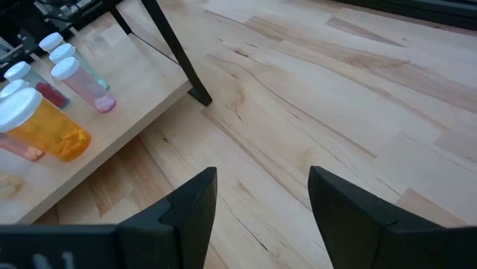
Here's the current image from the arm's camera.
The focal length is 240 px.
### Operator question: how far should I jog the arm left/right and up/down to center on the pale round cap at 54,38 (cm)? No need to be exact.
Slide 24 cm to the left and 6 cm up.

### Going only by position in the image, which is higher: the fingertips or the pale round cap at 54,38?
In the image, the pale round cap at 54,38 appears higher than the fingertips.

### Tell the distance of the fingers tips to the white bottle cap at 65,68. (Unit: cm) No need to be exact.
About 24 cm from the white bottle cap at 65,68.

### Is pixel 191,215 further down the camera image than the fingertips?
Yes.

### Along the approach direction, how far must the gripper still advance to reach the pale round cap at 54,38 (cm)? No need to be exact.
About 22 cm, forward only.

